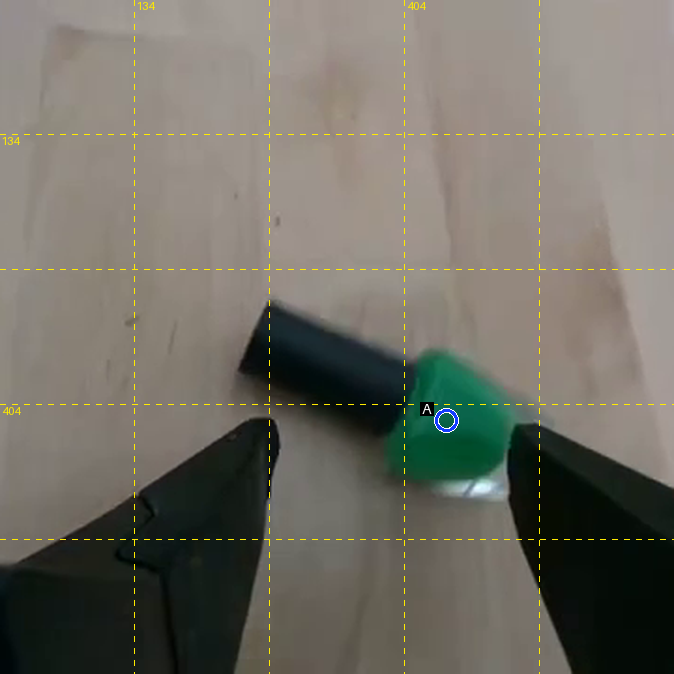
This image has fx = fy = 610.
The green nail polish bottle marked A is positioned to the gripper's right.
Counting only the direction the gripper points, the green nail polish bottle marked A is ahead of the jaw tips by 0.8 cm.
